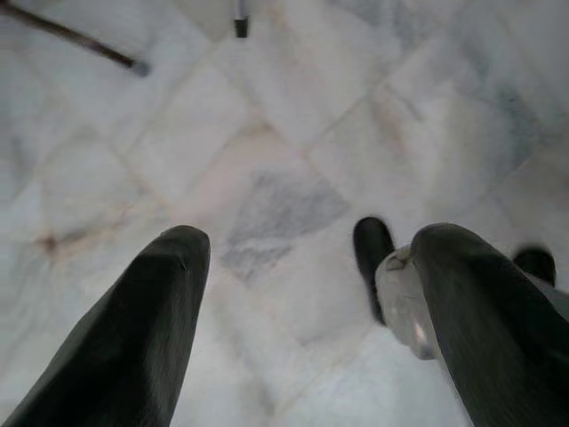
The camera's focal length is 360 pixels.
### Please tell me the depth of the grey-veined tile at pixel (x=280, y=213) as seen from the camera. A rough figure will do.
66 centimetres

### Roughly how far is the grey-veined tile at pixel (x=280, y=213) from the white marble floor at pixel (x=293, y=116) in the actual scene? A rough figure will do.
18 centimetres

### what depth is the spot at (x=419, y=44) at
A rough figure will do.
66 centimetres

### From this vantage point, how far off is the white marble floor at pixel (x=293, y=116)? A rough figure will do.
67 centimetres

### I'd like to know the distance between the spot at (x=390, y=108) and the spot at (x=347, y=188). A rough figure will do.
16 centimetres

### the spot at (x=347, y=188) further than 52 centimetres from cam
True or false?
true

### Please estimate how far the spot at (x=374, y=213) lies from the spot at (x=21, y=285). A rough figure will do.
70 centimetres

